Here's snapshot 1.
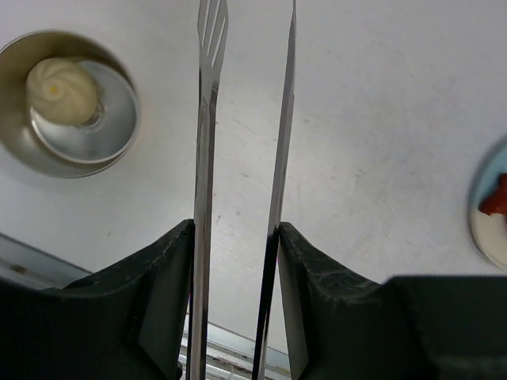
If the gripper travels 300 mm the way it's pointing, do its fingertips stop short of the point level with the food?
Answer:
No
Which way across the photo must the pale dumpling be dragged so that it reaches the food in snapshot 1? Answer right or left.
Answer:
Right
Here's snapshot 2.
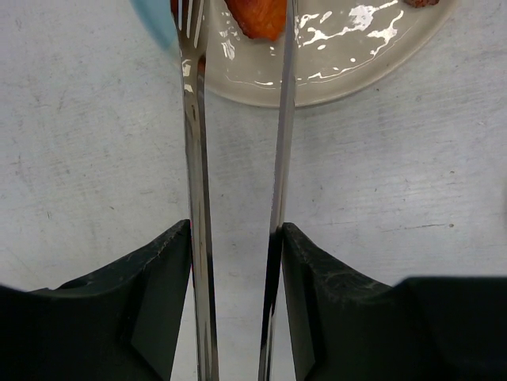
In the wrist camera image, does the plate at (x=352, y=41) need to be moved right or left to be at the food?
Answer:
Left
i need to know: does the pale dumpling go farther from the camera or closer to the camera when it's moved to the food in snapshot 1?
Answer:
Farther
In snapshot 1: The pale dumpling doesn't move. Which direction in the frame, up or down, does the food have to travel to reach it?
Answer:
Up
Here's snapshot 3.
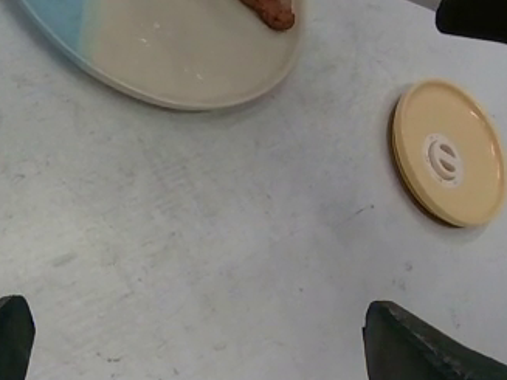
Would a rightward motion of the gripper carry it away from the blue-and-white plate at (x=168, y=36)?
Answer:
Yes
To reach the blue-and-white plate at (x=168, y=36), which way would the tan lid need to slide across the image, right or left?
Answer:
Left
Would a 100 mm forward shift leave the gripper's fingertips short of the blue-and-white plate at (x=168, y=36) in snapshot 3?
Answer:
Yes
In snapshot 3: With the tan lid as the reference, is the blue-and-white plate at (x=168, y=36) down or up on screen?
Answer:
Up
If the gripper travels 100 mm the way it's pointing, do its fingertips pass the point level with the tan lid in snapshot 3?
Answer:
No
